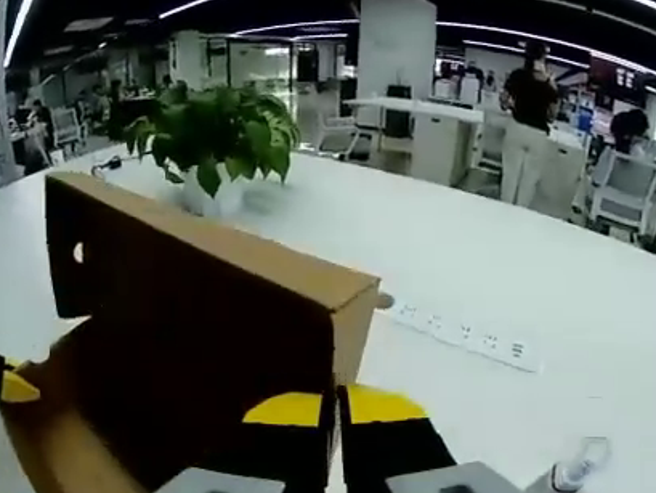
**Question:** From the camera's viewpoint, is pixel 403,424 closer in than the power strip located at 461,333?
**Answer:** yes

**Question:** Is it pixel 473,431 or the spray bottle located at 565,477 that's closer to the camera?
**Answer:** the spray bottle located at 565,477

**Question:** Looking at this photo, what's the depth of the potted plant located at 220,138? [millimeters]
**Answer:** 605mm

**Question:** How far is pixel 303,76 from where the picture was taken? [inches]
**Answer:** 210.1in

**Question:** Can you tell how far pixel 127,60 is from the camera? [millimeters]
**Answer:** 4450mm

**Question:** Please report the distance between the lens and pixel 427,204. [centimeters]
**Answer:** 81.6cm

